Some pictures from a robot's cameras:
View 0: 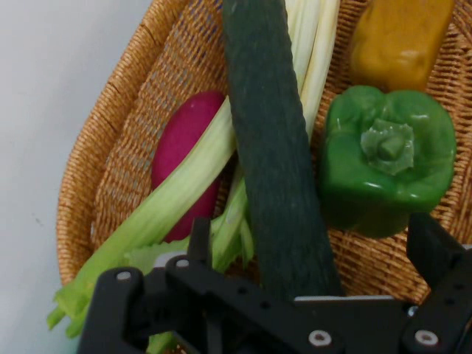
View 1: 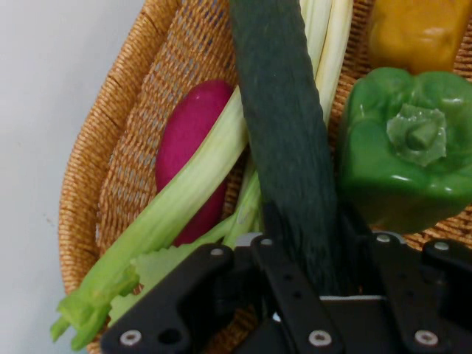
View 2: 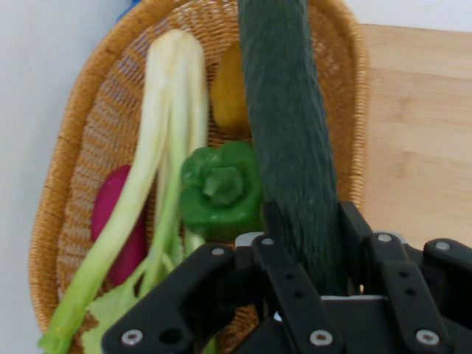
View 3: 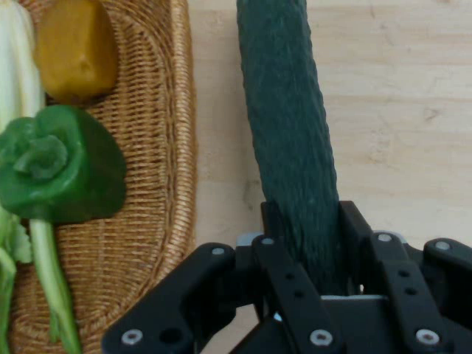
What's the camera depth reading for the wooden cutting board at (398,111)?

Around 303 millimetres

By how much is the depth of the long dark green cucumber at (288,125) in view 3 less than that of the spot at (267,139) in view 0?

29 millimetres

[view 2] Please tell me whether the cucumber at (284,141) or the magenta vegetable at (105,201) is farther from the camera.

The magenta vegetable

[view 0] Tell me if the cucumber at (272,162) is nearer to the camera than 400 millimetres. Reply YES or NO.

YES

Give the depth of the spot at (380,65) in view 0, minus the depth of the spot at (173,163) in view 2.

-112 millimetres

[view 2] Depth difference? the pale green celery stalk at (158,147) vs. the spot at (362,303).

Around 268 millimetres

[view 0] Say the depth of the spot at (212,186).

Around 261 millimetres

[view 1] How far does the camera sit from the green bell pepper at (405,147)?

Around 192 millimetres

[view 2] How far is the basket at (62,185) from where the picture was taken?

Around 391 millimetres

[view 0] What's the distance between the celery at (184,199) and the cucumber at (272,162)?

Around 50 millimetres

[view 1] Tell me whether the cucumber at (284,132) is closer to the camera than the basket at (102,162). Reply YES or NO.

YES

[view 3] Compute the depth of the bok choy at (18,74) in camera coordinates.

Around 366 millimetres

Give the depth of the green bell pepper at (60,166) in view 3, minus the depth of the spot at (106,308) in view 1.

67 millimetres

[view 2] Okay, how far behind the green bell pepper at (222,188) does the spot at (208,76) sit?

Around 138 millimetres

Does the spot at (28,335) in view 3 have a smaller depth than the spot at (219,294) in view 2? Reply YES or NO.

NO

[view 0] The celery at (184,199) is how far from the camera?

Around 231 millimetres

